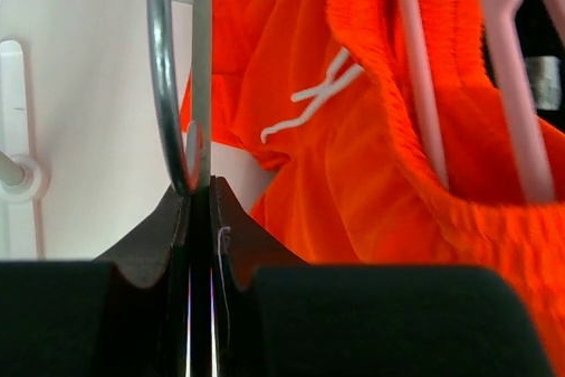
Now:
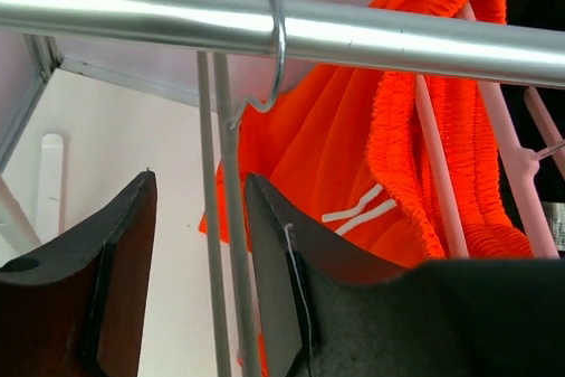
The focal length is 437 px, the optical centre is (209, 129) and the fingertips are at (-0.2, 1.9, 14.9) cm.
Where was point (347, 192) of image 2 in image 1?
[320, 66]
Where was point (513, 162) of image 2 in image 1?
out of view
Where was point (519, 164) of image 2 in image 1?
out of view
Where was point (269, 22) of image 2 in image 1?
out of view
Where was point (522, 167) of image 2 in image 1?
[499, 0]
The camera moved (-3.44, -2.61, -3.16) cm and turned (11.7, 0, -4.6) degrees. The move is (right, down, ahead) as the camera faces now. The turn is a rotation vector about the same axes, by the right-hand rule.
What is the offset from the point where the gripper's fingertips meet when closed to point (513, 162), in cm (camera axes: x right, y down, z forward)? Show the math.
In image 1: out of view, so can't triangulate
Estimated depth: about 22.6 cm
Right of the camera: about 15.9 cm
Down from the camera: about 1.8 cm
From the fingertips = (right, down, depth) - fingertips = (15.9, 1.8, 22.6) - (-0.2, 1.9, 14.9) = (16.1, -0.1, 7.7) cm
Would the fingertips close on that exact spot? no
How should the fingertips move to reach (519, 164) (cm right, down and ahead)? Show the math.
In image 1: out of view, so can't triangulate
Estimated depth: about 22.3 cm
Right of the camera: about 16.1 cm
Down from the camera: about 1.8 cm
From the fingertips = (right, down, depth) - fingertips = (16.1, 1.8, 22.3) - (-0.2, 1.9, 14.9) = (16.3, -0.1, 7.4) cm
Would the fingertips close on that exact spot? no
